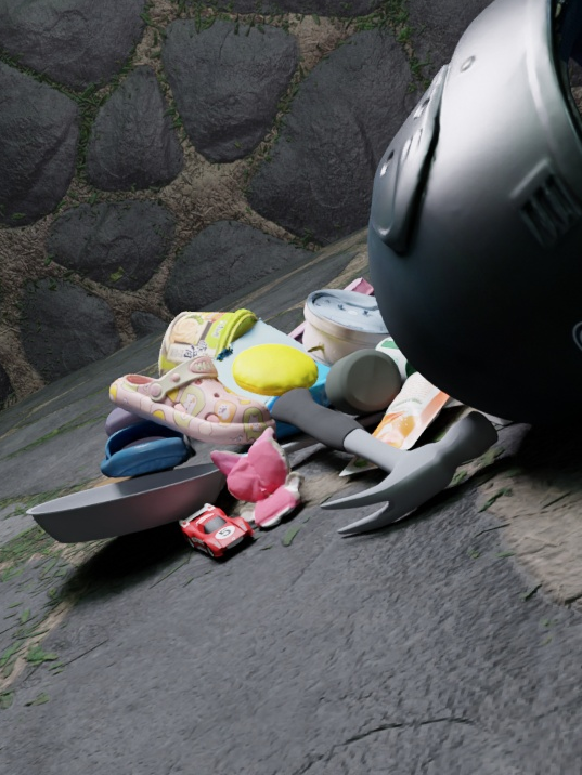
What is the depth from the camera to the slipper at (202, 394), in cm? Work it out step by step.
Edges: (121, 376), (261, 434)
Real size across the line of sight ≈ 15.9 cm
Apparent size = √((261 − 121)² + (434 − 376)²) = 152 px
Focal length ≈ 990 px
Distance = focal length × real size / apparent size = 990 × 15.9 / 152 = 103.6 cm
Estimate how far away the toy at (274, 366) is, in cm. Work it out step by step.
Edges: (231, 371), (318, 371)
Real size across the line of sight ≈ 9.3 cm
Apparent size = 318 − 231 = 87 px
Distance = focal length × real size / apparent size = 990 × 9.3 / 87 = 105.8 cm
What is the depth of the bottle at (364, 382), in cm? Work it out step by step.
Edges: (326, 380), (403, 380)
Real size across the line of sight ≈ 7.5 cm
Apparent size = 403 − 326 = 77 px
Distance = focal length × real size / apparent size = 990 × 7.5 / 77 = 96.4 cm
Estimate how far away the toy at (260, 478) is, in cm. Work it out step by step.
Edges: (226, 451), (268, 528)
Real size across the line of sight ≈ 7.6 cm
Apparent size = √((268 − 226)² + (528 − 451)²) = 88 px
Distance = focal length × real size / apparent size = 990 × 7.6 / 88 = 85.5 cm
